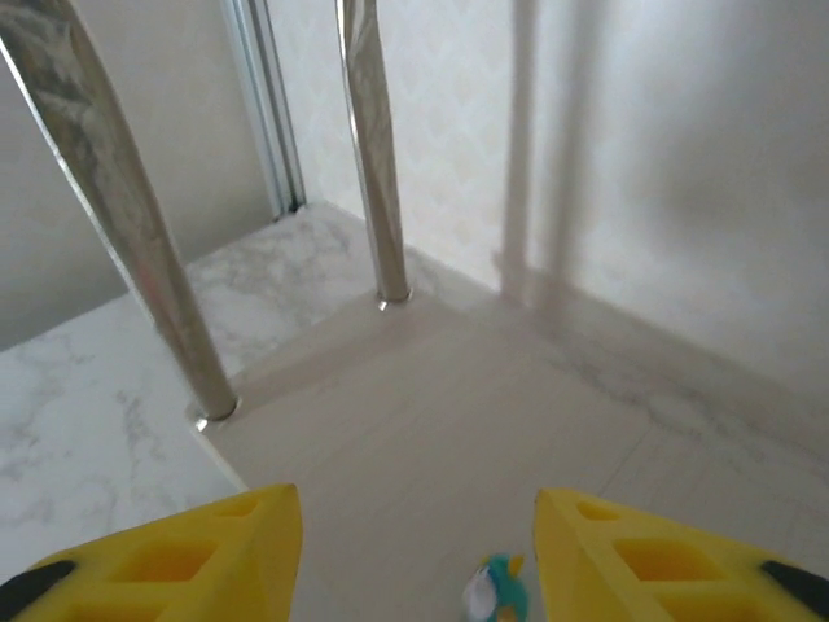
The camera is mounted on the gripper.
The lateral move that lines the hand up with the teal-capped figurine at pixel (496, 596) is 3.4 cm to the right.
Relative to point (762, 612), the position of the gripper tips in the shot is higher.
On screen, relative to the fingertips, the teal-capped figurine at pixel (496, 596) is lower.
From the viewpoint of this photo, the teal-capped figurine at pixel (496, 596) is 21.5 cm away.
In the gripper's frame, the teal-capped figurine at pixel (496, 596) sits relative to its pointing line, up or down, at 12.7 cm down.
